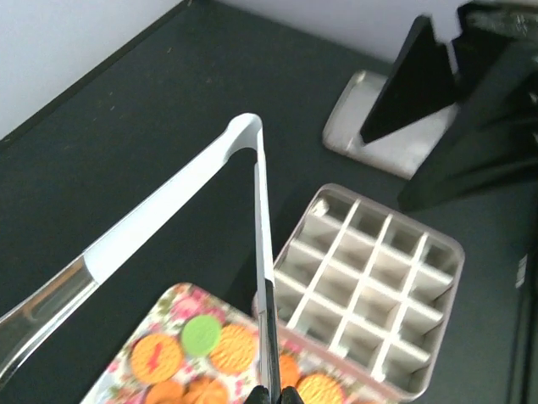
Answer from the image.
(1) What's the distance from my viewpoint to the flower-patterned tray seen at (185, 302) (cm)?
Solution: 41.4 centimetres from the camera.
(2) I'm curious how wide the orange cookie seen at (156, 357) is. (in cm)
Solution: Just about 4.9 centimetres.
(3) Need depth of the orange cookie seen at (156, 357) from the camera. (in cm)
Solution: Around 36.9 centimetres.
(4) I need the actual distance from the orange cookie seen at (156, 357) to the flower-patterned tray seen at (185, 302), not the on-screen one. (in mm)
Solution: About 66 millimetres.
